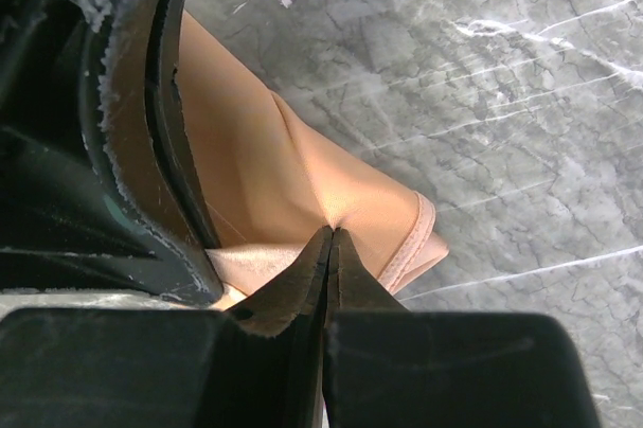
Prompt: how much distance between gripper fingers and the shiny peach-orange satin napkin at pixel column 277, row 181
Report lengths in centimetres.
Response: 2.8 centimetres.

